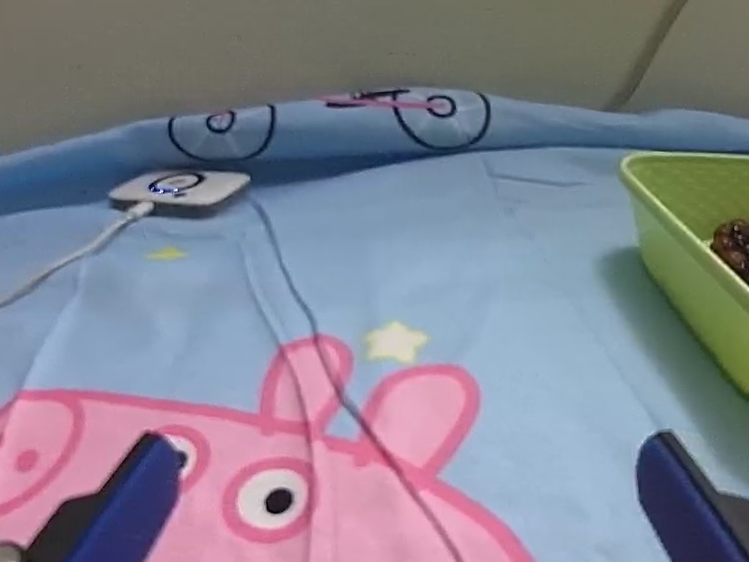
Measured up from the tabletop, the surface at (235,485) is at 0.0 in.
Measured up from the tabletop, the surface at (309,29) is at 3.8 in.
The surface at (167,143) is 1.2 in above the tabletop.
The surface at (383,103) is 1.7 in above the tabletop.
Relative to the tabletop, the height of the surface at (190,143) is 1.1 in.
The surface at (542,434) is 0.0 in above the tabletop.
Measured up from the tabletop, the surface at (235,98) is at 2.0 in.
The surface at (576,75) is 2.3 in above the tabletop.
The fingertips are 2.0 in off the tabletop.
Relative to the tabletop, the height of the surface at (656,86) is 2.0 in.
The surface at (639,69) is 2.6 in above the tabletop.
